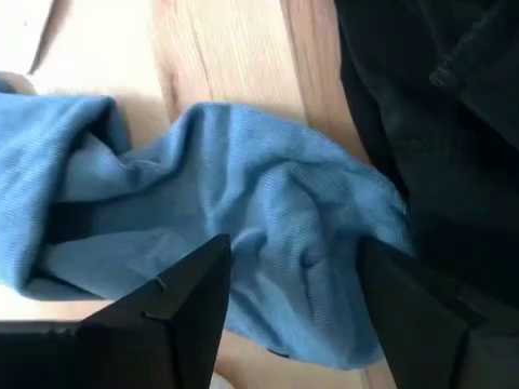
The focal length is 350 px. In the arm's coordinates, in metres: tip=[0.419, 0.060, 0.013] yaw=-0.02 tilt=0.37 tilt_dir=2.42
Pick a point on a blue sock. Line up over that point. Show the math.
Blue sock: at (189, 195)
Spot straight below the gripper: (299, 258)
Error right in the picture ≈ -0.035 m
Error up in the picture ≈ 0.019 m
Picture right, in the arm's axes = (cos(yaw), sin(yaw)) = (cos(-0.02), sin(-0.02)) = (1.000, -0.020)
Picture up, in the arm's axes = (-sin(yaw), cos(yaw)) = (0.020, 1.000)
Move = error right * picture right + error up * picture up = -0.035 * (1.000, -0.020) + 0.019 * (0.020, 1.000) = (-0.035, 0.020) m
Target = tip + move = (0.419, 0.060) + (-0.035, 0.020) = (0.384, 0.080) m
Length of the move = sqrt((-0.035)^2 + 0.020^2) = 0.040 m
Lined up already (within 0.02 m)? 0.040 >= 0.02, so no
